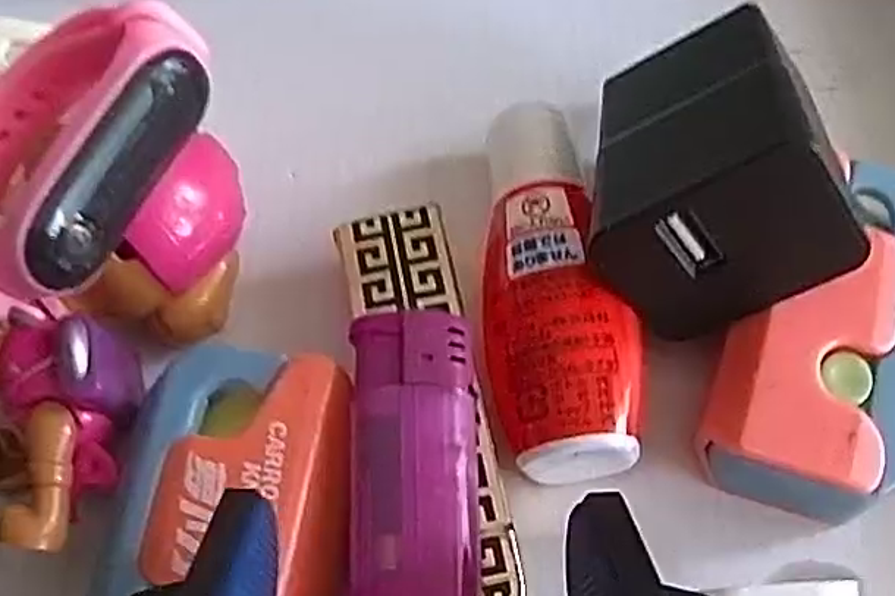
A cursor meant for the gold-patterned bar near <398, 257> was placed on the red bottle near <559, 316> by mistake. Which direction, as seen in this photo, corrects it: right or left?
left
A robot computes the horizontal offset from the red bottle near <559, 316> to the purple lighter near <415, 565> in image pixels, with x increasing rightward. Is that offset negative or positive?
negative
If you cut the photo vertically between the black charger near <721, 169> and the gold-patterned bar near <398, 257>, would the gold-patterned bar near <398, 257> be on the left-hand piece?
yes
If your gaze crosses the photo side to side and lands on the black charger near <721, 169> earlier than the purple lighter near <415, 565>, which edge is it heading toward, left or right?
left
